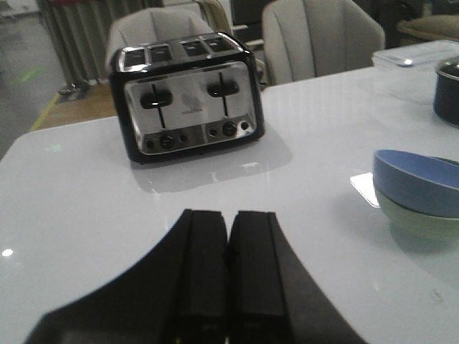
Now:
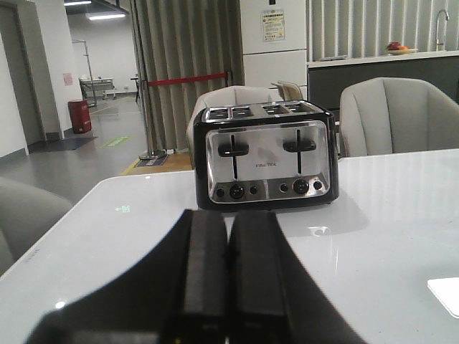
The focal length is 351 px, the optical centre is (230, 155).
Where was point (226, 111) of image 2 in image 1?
[143, 52]
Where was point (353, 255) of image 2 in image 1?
[278, 191]
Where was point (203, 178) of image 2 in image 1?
[128, 131]
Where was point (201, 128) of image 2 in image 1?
[118, 79]
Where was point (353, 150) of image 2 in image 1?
[278, 73]
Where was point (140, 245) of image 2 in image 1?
[73, 210]
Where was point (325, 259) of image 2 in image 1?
[254, 199]
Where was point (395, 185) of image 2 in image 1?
[315, 112]
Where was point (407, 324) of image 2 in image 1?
[324, 251]
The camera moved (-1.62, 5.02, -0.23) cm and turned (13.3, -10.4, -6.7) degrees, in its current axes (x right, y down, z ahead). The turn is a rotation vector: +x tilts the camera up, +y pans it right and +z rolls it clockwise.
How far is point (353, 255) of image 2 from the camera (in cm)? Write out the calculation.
In image 1: (278, 191)
Lens distortion: small
Without the rotation = (278, 191) rotated by (-13.3, 10.4, 6.7) degrees = (340, 291)
Shift in y = 291 - 255 = 36 px
Pixels from centre = 291 - 155 = 136 px
Depth = (focal length * move down - pixels from centre * move ahead) / shift = (351 * 5.02 - 136 * (-0.23)) / 36 = (1762.02 - (-31.28)) / 36 = 1793.3 / 36 = 49.8 cm
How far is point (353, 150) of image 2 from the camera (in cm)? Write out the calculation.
In image 1: (278, 73)
Lens distortion: small
Without the rotation = (278, 73) rotated by (-13.3, 10.4, 6.7) degrees = (348, 164)
Shift in y = 164 - 150 = 14 px
Pixels from centre = 164 - 155 = 9 px
Depth = (focal length * move down - pixels from centre * move ahead) / shift = (351 * 5.02 - 9 * (-0.23)) / 14 = (1762.02 - (-2.07)) / 14 = 1764.09 / 14 = 126.0 cm
